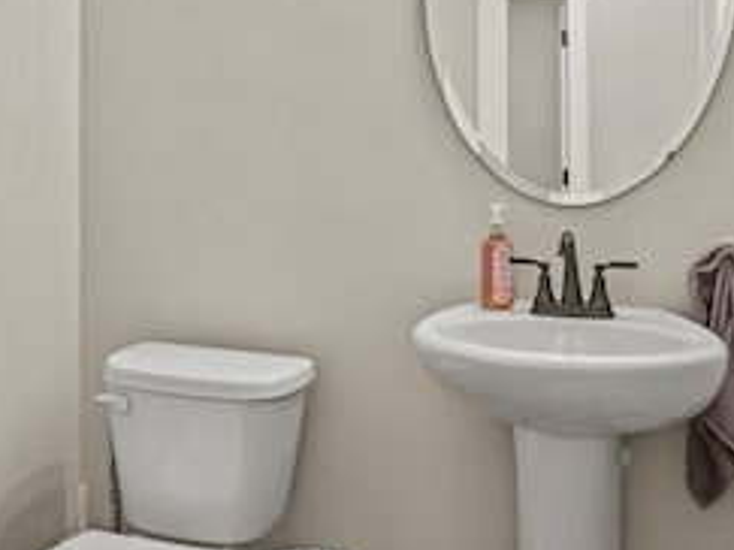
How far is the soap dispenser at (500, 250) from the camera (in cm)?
171.0
